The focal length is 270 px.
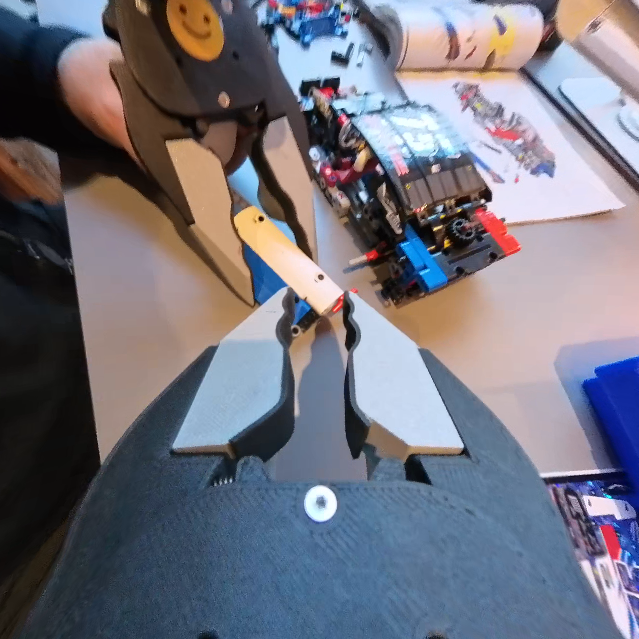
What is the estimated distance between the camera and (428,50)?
32.1 cm

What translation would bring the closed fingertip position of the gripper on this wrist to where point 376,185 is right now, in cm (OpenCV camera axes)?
(3.9, -7.7, 3.1)

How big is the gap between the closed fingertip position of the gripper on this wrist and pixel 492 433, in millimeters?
105

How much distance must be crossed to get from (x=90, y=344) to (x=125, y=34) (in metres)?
0.17

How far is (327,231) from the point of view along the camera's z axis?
237 mm

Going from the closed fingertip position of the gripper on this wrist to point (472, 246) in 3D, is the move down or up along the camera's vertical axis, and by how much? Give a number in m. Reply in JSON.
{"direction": "up", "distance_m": 0.038}

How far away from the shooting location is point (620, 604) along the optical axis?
0.16 m

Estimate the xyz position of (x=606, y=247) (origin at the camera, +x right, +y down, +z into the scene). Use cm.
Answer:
(29.8, -7.5, 27.9)

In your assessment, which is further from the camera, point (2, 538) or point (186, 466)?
point (2, 538)

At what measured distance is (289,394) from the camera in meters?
0.08

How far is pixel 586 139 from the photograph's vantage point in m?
0.35

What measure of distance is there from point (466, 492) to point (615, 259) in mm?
363

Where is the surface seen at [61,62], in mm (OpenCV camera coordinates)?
(-155, -154, 161)

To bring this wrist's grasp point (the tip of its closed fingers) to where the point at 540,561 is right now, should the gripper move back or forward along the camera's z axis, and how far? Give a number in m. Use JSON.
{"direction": "back", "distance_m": 0.106}

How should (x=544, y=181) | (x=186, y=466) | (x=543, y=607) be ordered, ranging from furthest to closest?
(x=544, y=181) > (x=186, y=466) > (x=543, y=607)

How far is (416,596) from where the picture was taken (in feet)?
0.13

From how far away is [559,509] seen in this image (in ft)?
0.58

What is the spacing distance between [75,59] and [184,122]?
8.6cm

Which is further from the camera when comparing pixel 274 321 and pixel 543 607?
pixel 274 321

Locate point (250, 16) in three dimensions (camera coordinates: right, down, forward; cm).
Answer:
(-3.7, -16.0, 14.2)

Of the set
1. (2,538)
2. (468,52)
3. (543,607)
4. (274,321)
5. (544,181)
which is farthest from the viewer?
(468,52)

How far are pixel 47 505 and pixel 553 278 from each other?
445 millimetres

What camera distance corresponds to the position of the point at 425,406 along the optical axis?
0.241ft

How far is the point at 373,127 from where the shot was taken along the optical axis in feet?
0.62

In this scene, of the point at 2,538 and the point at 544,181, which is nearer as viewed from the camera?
the point at 2,538

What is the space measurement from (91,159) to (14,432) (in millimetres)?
216

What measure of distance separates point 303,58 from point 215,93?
276 millimetres
